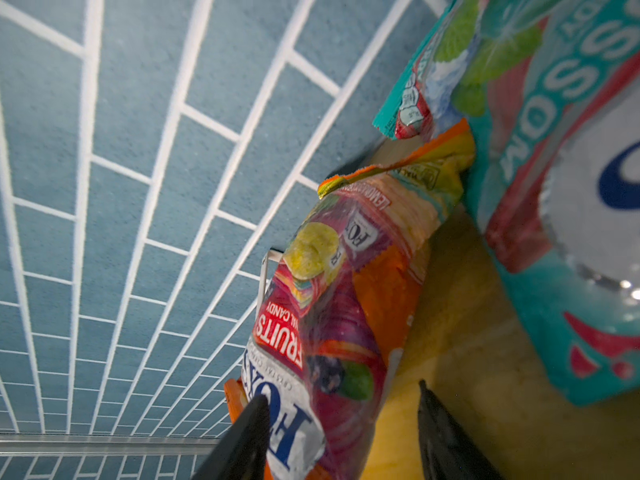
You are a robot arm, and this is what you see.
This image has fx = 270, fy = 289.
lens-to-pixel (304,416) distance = 10.9 centimetres.
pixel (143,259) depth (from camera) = 26.6 centimetres.
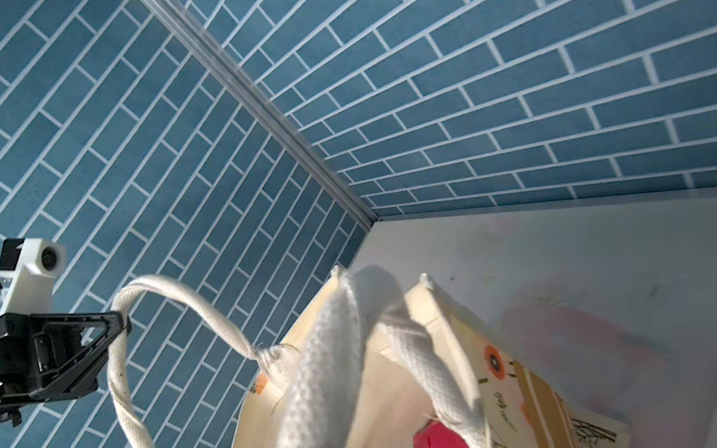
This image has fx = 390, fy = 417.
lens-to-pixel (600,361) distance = 48.0 centimetres.
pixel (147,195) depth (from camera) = 68.0 centimetres.
